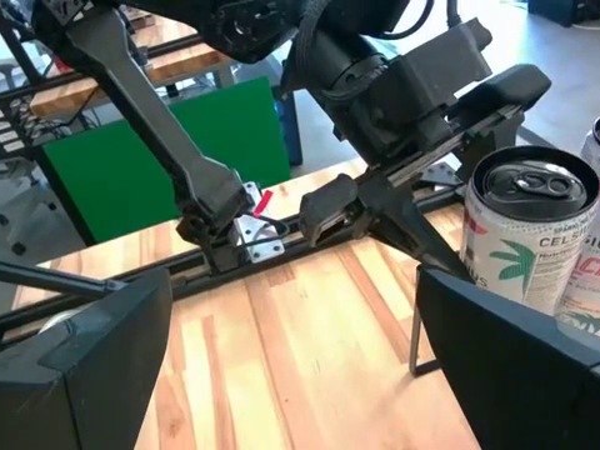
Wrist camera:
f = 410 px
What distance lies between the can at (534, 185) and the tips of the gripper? 16.1 centimeters
